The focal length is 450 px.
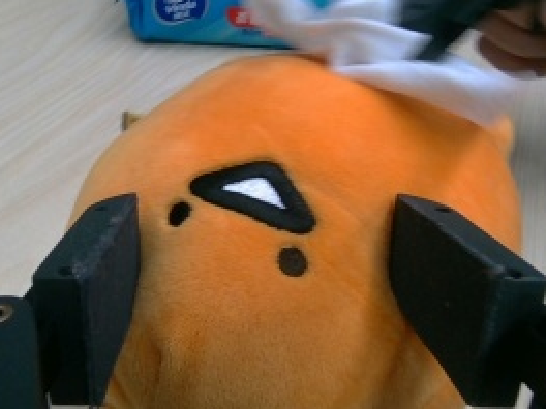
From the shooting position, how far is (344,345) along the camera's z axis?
0.294ft

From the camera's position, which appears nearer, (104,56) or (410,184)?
(410,184)

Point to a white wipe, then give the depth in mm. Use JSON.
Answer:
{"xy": [396, 46], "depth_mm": 125}

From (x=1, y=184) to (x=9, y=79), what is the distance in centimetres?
9.5

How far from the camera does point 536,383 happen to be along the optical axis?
0.229 ft

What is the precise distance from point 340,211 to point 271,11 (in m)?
0.063

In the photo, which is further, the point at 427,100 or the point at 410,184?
the point at 427,100

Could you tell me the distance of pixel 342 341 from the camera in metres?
0.090

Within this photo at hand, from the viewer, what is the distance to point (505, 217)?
0.110 metres

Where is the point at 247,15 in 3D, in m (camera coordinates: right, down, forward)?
(-0.018, -0.129, 0.303)

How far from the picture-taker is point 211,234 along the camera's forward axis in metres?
0.086

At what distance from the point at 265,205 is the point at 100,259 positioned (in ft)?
0.112

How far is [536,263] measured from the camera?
222 mm

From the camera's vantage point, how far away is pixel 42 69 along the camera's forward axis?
272 millimetres

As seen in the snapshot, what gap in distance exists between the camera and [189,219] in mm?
88

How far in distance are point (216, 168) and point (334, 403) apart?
1.96 inches

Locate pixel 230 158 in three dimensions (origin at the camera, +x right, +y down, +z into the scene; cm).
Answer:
(-0.9, -1.0, 9.2)

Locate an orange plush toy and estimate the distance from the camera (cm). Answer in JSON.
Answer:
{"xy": [284, 341], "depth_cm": 8.2}

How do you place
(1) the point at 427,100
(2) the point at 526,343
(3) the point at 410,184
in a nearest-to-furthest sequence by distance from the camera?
(2) the point at 526,343
(3) the point at 410,184
(1) the point at 427,100
